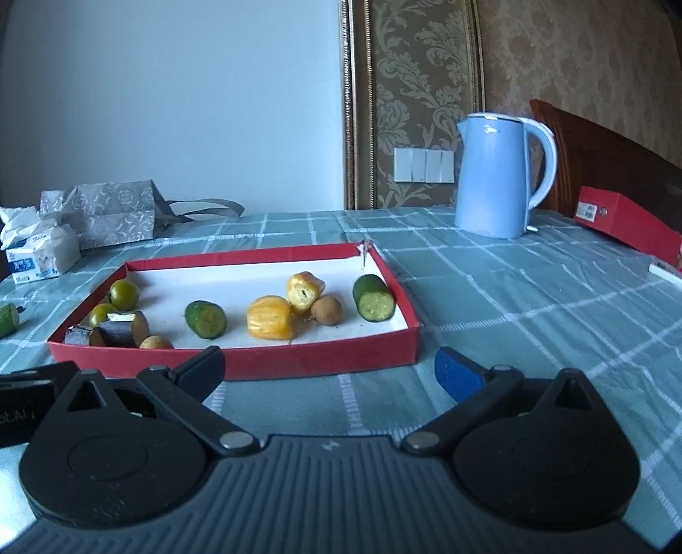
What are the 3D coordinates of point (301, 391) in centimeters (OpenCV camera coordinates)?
(-2.7, 8.0, 21.1)

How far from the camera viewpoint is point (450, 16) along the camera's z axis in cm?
63.3

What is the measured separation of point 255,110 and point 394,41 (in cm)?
41.1

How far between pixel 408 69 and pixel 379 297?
2.300 ft

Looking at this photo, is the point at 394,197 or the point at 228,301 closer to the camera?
the point at 228,301

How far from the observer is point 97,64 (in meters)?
0.562

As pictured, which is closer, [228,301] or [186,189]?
[228,301]

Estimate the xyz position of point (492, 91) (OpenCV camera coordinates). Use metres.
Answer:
(0.476, -0.568, 0.782)

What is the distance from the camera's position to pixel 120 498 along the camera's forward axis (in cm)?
3.3

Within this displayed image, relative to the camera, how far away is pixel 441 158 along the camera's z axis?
786 millimetres

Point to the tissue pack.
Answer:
(40, 256)

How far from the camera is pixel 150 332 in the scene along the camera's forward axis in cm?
26.2

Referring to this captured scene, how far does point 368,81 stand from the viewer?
677mm

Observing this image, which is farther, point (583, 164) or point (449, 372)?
point (583, 164)

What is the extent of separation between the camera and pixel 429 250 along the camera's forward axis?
47.2cm

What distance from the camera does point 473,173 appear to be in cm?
54.6

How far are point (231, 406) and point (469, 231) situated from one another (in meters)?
0.526

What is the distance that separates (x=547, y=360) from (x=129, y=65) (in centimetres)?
107.9
